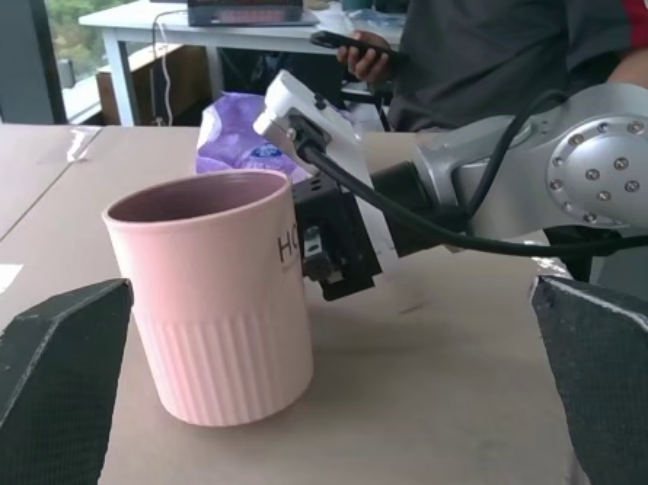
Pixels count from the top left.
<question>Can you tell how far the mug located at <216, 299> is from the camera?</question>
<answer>It's 21.8 cm away.</answer>
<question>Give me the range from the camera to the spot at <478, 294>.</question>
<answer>Somewhere near 35.2 cm.</answer>
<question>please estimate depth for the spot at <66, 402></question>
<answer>Its depth is about 6.9 cm.</answer>
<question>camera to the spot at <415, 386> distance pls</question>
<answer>Its depth is about 28.4 cm.</answer>
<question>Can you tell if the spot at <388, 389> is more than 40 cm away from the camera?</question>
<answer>No</answer>
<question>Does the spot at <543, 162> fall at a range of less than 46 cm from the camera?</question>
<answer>Yes</answer>
